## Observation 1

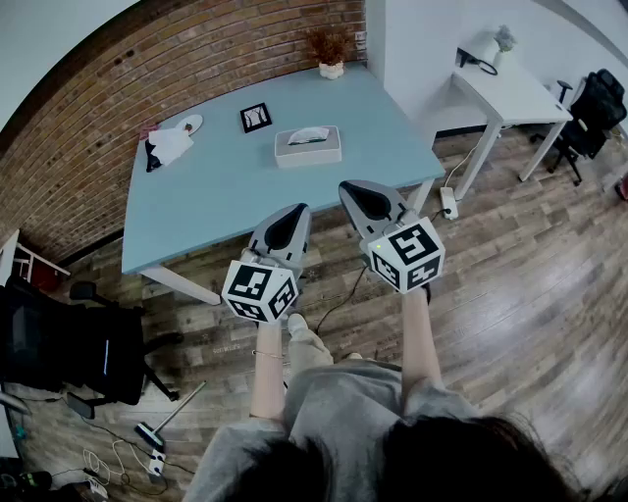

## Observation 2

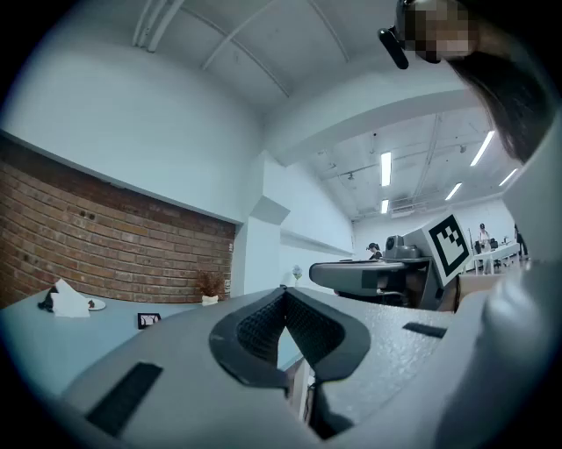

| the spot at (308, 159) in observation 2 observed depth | 257 centimetres |
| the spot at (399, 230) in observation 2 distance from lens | 430 centimetres |
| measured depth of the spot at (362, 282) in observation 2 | 12 centimetres |
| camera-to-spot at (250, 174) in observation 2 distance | 126 centimetres |
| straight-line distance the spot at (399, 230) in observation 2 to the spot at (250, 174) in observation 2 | 596 centimetres |
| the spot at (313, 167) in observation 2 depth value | 278 centimetres |
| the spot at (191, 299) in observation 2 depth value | 77 centimetres |
